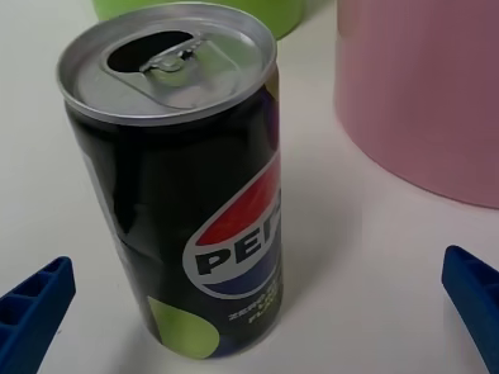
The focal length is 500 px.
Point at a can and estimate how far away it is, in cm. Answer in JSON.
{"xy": [179, 135], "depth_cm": 10.5}
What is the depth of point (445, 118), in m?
0.191
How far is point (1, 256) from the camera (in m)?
0.200
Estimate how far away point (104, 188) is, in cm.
12.1
